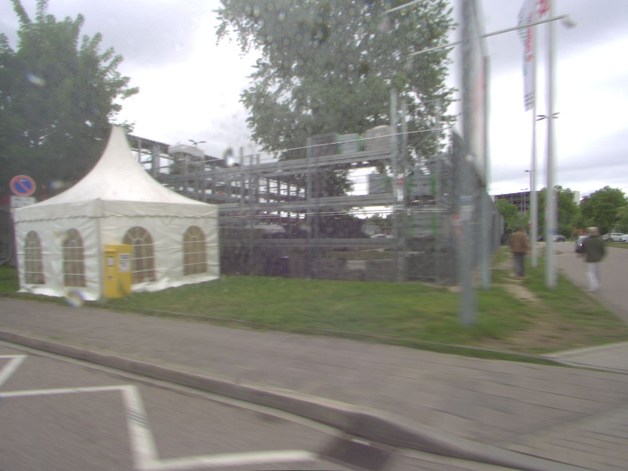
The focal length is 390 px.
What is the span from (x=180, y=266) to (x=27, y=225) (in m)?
4.35

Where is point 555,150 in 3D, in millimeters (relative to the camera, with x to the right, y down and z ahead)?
(5908, -2000, 9779)

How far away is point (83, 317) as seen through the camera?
24.6ft

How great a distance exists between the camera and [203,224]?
463 inches

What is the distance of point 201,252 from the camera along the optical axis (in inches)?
502

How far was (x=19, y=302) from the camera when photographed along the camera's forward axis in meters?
9.24

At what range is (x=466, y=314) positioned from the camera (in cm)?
568

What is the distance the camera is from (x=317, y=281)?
11.1m

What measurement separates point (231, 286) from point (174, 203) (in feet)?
9.36

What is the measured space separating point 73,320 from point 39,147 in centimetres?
891

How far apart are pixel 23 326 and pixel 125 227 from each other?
3313mm

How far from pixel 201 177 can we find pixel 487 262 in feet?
33.9

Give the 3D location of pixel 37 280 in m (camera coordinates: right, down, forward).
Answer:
(-7.55, 1.17, 10.14)

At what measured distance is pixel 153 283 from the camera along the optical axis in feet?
32.9

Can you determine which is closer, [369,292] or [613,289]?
[369,292]

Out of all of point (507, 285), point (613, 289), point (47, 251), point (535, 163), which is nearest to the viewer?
point (47, 251)

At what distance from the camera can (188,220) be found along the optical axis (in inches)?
443

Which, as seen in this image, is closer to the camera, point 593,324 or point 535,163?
point 593,324

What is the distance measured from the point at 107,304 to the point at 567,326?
29.3ft

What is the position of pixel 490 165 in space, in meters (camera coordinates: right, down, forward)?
(4.16, -1.59, 9.35)

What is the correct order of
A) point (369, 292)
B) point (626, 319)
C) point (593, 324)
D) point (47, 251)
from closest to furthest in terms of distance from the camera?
point (593, 324), point (626, 319), point (369, 292), point (47, 251)

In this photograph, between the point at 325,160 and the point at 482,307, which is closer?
the point at 482,307

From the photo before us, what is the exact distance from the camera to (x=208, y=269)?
12.0 metres
